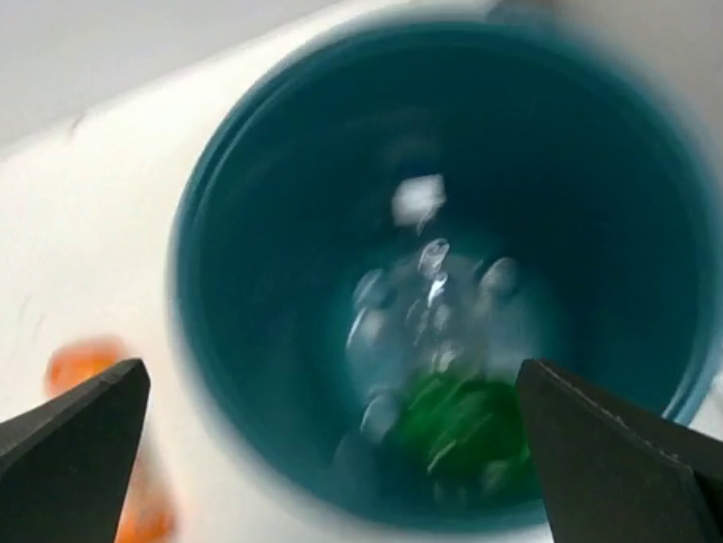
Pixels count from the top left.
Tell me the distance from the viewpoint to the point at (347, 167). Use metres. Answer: 0.414 m
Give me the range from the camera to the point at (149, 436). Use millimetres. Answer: 544 mm
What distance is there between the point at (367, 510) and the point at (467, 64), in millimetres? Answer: 234 mm
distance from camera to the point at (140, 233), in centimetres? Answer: 60.7 cm
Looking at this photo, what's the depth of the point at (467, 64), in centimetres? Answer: 34.0 cm
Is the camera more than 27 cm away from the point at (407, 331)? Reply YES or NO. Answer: YES
